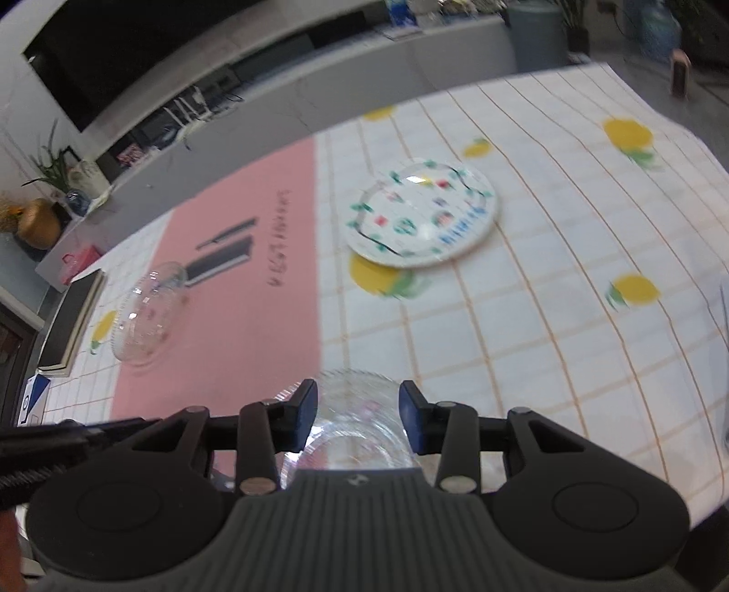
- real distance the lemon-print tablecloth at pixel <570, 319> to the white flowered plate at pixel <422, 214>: 15.9 cm.
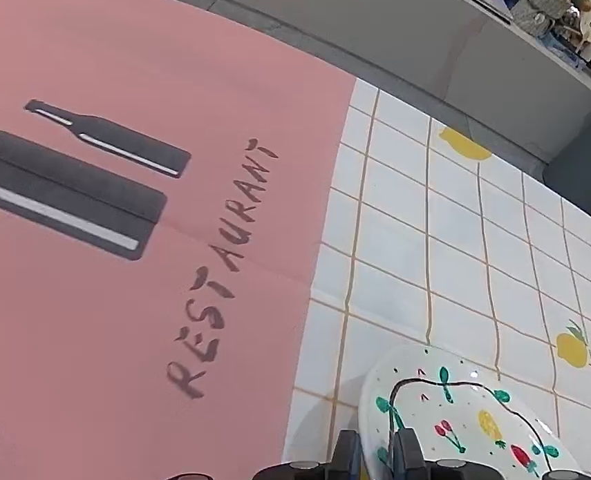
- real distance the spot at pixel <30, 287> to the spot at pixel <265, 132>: 16.8 cm.
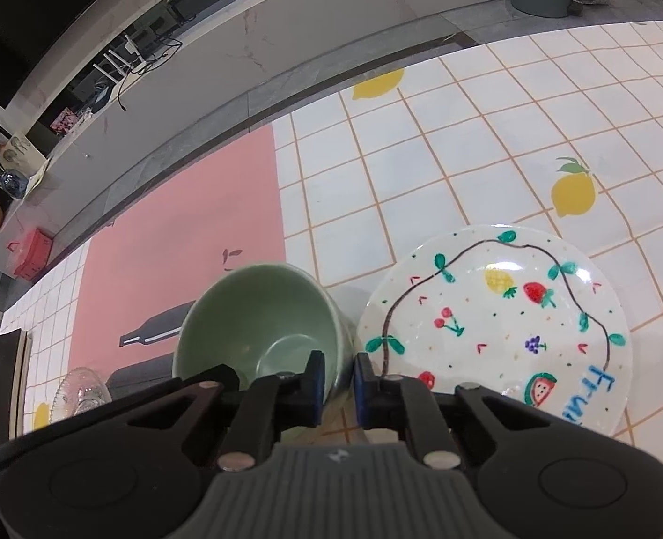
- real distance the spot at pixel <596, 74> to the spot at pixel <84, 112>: 174.3 cm.
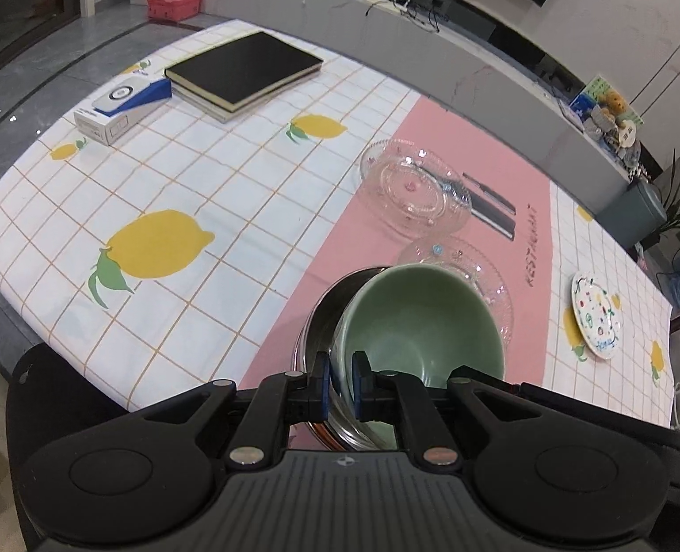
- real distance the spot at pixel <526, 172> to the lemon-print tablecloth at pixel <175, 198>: 54.4 cm.
